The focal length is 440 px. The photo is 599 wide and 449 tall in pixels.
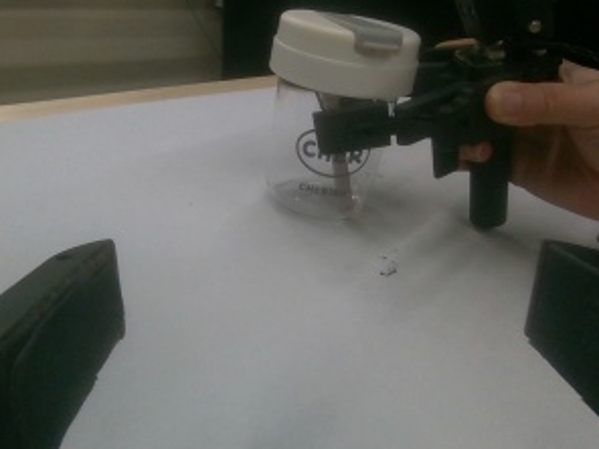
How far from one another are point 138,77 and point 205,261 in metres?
1.623

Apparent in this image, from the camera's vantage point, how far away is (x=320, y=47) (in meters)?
0.219

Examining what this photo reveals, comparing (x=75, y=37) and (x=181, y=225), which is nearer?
(x=181, y=225)

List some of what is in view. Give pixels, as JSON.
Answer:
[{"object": "clear jar", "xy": [326, 178]}]

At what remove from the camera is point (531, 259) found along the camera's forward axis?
0.287 m

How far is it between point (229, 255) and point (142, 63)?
161.1 centimetres

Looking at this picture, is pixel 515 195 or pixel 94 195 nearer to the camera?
pixel 94 195

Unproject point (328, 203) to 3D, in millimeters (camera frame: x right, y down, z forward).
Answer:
(18, -13, 276)

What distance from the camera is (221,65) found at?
176.3cm

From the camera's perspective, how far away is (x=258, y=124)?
1.388ft

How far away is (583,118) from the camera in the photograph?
22.0cm

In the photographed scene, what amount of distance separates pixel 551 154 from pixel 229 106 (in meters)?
0.304

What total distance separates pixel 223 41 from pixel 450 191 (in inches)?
61.24

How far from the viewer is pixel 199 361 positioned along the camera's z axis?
180mm

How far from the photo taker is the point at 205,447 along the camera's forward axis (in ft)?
0.490

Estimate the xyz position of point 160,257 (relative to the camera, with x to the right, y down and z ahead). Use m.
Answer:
(-0.075, 0.018, 0.233)

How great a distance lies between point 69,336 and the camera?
0.070 m

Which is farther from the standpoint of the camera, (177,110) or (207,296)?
(177,110)
